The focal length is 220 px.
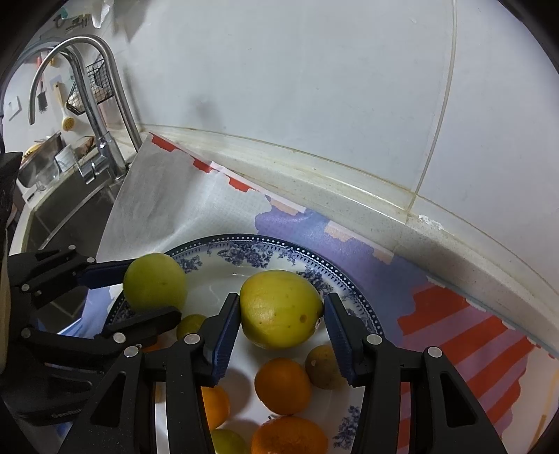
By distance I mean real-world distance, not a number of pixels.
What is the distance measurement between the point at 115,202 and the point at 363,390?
0.248m

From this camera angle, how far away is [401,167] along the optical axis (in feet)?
0.421

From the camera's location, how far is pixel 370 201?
6.12 inches

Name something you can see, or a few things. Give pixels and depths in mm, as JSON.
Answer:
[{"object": "plate", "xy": [245, 244], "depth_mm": 175}, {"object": "patterned cloth", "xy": [437, 314], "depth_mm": 131}, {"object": "counter", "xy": [349, 196], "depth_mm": 162}]

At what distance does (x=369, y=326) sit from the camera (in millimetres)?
126

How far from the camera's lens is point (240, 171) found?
219 mm

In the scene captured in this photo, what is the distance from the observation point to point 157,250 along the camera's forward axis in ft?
0.661

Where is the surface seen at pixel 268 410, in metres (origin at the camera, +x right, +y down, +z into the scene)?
(-0.009, 0.105, 0.102)

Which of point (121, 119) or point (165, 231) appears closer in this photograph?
point (165, 231)

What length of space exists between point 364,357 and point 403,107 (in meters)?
0.136

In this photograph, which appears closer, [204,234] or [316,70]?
[316,70]

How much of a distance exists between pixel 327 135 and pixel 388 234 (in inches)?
3.55

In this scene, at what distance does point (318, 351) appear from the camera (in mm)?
111

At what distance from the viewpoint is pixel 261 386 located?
3.77 inches

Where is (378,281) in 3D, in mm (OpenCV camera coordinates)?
(74, 32, 152)

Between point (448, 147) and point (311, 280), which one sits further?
point (311, 280)

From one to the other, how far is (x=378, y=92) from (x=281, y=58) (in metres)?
0.076

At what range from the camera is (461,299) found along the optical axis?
0.130 meters
